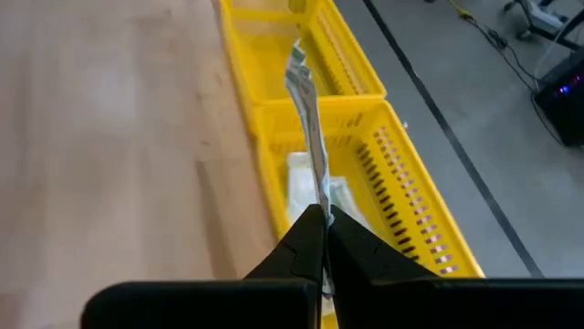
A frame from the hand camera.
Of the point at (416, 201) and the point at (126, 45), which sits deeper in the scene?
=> point at (126, 45)
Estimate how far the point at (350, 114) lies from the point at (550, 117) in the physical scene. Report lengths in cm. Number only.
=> 250.4
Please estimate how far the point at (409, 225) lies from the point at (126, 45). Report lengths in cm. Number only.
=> 28.5
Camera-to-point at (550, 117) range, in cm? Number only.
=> 203.4
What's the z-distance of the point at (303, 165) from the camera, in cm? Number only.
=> 23.8
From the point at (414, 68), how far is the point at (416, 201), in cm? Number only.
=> 196.1
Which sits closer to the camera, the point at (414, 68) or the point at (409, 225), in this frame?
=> point at (409, 225)
